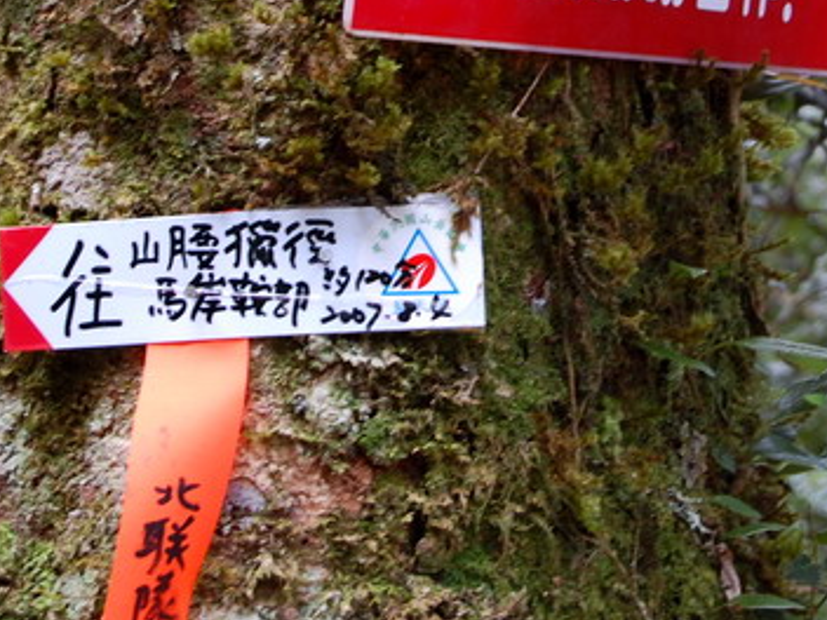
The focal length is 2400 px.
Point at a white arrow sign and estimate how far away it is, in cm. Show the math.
Pixel: (240, 275)
Edges: (5, 290), (480, 261)
Size in the image = √((480 - 5)² + (290 - 261)²) = 476 px
Real size ≈ 24.5 cm
Depth = focal length × real size / size in the image = 2400 × 24.5 / 476 = 123.5 cm
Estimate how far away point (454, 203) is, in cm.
125.4
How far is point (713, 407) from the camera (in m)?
1.373
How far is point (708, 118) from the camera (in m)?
1.391
